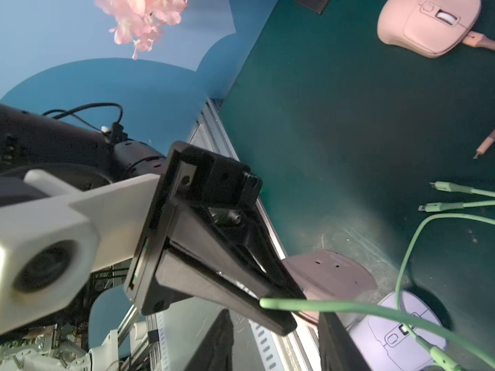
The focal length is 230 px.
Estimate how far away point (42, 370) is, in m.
0.73
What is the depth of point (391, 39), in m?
0.29
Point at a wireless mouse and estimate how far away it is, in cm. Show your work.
Pixel: (426, 26)
Opposite edges: (377, 29), (470, 29)
Size in the image = 470 - 377 = 93 px
Real size ≈ 9.9 cm
Depth = focal length × real size / size in the image = 230 × 9.9 / 93 = 24.5 cm
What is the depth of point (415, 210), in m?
0.25
